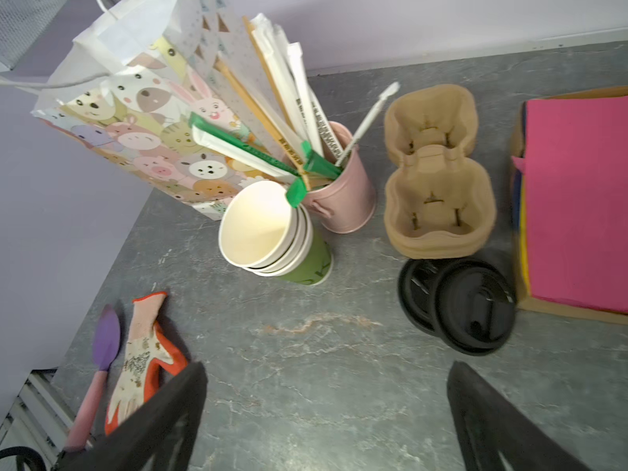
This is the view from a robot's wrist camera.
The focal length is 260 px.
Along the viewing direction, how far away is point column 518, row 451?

The image puts point column 518, row 451 at a depth of 66 mm.

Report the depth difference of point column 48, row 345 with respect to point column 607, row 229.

Along the optical axis, point column 48, row 345 is offset behind point column 607, row 229 by 367 mm.

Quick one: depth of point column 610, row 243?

In this image, the depth of point column 610, row 243 is roughly 216 mm.

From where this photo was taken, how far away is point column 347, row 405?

The image puts point column 347, row 405 at a depth of 306 mm.

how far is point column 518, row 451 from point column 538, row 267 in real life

The Euclidean distance from point column 538, row 267 to point column 518, row 451 measures 227 mm.

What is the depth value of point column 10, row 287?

The camera is separated from point column 10, row 287 by 516 mm.

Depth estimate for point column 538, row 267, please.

The depth of point column 538, row 267 is 233 mm.

